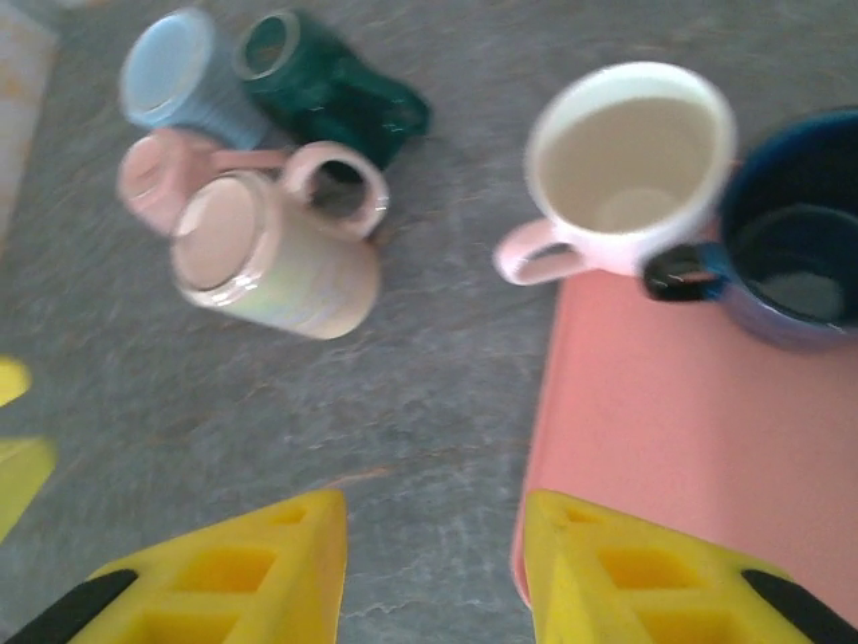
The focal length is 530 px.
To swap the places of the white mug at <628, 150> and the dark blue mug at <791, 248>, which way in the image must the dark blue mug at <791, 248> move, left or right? left
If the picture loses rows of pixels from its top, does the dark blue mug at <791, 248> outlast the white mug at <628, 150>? yes
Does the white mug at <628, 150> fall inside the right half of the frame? yes
